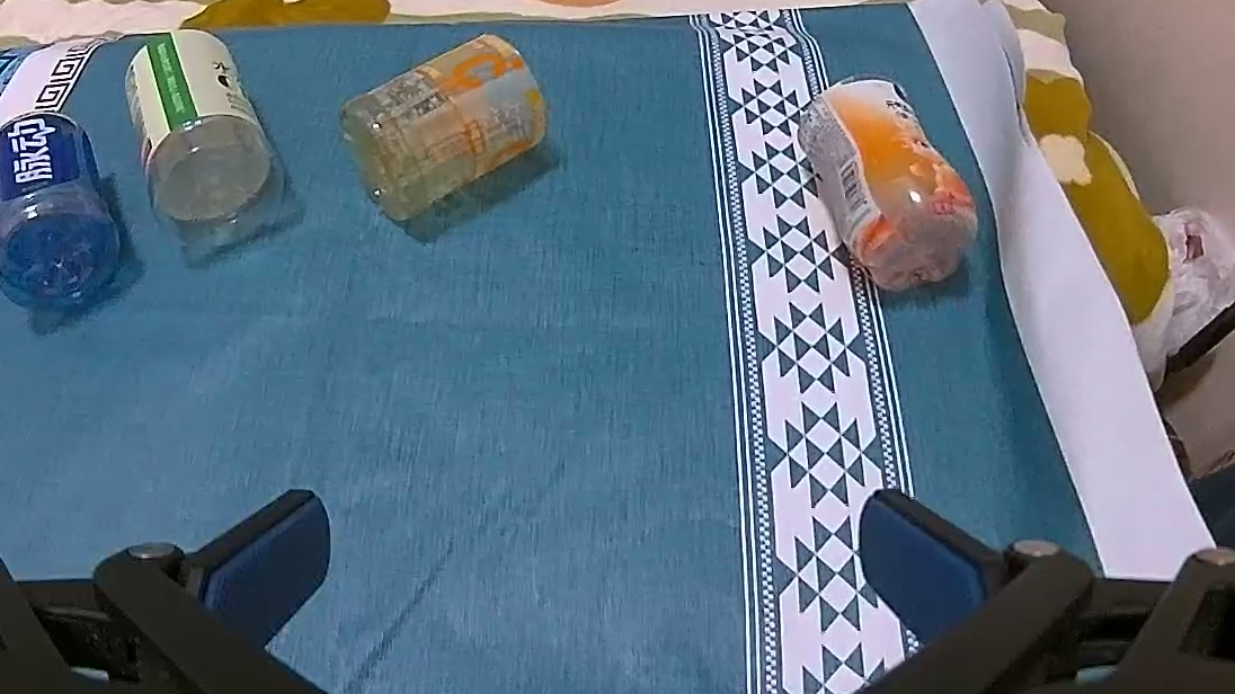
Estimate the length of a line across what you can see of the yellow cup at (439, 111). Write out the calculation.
Real size ≈ 5.9 cm
Endpoints: (417, 67), (476, 183)
Size in pixels = √((476 − 417)² + (183 − 67)²) = 130 px
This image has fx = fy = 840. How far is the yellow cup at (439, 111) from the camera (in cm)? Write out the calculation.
Depth = focal length × real size ÷ size in pixels = 840 × 5.9 ÷ 130 = 38.1 cm
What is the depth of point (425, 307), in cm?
35.8
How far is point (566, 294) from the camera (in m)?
0.361
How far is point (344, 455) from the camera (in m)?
0.317
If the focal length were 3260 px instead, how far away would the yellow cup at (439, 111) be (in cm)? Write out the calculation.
Depth = focal length × real size ÷ size in pixels = 3260 × 5.9 ÷ 130 = 148.0 cm
